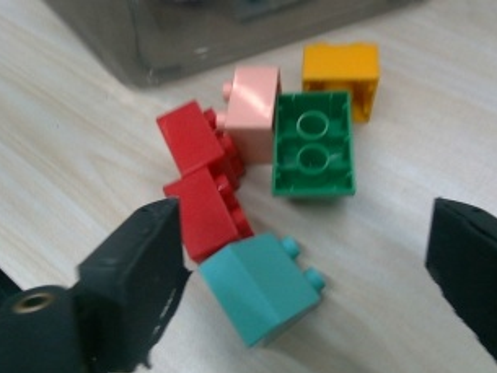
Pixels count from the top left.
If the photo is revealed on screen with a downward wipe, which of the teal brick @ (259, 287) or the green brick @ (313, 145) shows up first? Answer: The green brick.
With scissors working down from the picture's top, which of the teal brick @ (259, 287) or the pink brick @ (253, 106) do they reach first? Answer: The pink brick.
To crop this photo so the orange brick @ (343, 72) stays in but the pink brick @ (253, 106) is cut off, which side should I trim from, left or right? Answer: Left.
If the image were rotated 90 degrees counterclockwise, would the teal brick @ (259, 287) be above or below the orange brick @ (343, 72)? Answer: Below.
